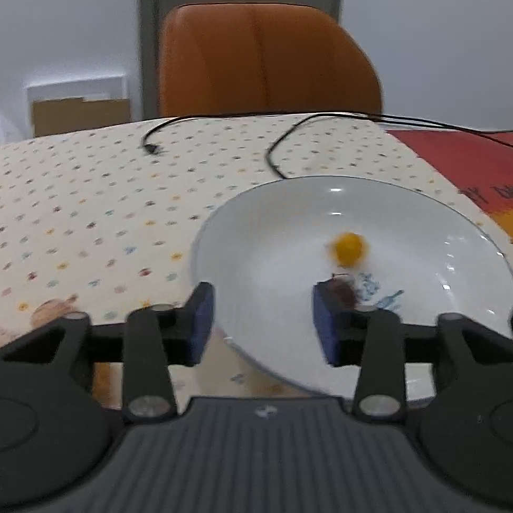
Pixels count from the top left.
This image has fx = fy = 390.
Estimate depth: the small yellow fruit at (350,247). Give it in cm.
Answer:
27.0cm
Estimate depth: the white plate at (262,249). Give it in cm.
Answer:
27.9cm
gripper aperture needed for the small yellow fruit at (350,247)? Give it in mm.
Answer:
25mm
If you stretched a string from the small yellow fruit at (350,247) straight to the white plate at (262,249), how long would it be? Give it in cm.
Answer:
6.2cm
